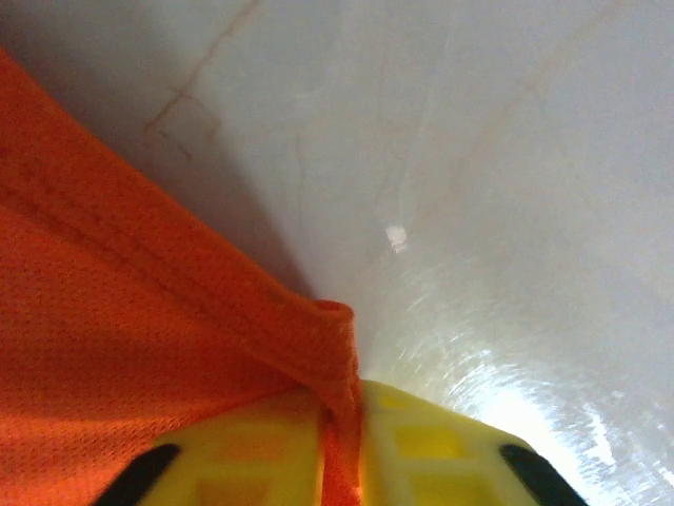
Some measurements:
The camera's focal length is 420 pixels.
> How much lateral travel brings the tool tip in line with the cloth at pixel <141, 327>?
left 34 mm
